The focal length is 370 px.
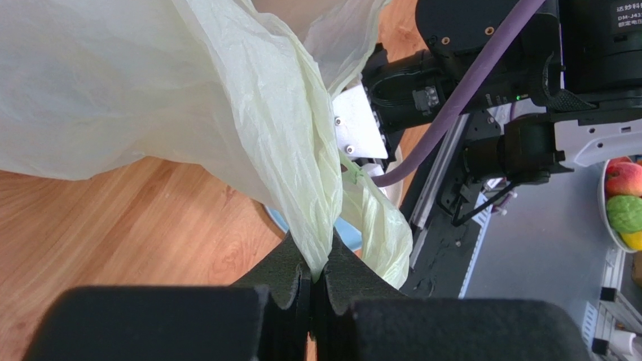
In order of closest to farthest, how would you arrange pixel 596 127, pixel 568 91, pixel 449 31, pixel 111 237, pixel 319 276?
pixel 319 276 → pixel 449 31 → pixel 568 91 → pixel 111 237 → pixel 596 127

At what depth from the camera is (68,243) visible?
299 millimetres

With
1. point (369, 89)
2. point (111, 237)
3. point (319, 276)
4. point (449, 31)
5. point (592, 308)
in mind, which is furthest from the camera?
point (592, 308)

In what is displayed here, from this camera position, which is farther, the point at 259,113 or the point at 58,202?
the point at 58,202

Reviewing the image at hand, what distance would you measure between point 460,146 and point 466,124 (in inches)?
1.66

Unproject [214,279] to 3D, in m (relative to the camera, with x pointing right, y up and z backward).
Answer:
(-0.105, -0.097, -0.358)

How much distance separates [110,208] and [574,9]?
1.246 feet

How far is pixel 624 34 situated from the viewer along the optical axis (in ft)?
0.689

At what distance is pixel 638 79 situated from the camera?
0.677 feet

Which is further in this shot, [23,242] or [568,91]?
[23,242]

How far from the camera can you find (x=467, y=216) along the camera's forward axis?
0.552m

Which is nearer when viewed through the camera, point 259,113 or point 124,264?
point 259,113

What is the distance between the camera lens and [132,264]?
1.056ft

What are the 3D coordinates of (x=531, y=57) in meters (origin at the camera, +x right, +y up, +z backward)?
(0.123, 0.072, -0.214)

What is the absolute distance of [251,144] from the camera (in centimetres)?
10.0

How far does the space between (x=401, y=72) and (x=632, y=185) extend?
2.368ft

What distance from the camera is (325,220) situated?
0.102m

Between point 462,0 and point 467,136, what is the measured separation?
16.28 inches

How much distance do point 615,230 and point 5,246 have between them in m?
0.976

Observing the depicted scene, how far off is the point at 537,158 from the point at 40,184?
523mm

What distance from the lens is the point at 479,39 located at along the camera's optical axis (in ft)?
0.623

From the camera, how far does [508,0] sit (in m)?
0.184

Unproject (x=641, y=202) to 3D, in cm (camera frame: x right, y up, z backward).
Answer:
(61.8, -4.2, -70.9)
